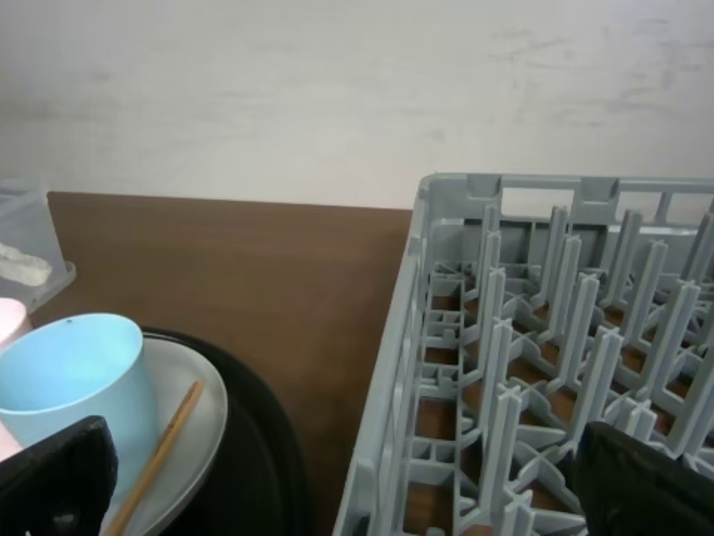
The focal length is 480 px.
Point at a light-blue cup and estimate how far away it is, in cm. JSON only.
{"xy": [67, 374], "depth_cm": 28.3}
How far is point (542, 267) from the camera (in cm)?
43.9
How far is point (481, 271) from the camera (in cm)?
41.4
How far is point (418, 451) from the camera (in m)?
0.280
